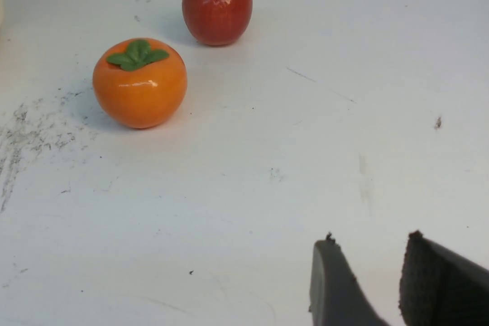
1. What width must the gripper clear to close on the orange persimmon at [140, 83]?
8.1 centimetres
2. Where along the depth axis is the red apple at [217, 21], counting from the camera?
44.4 centimetres
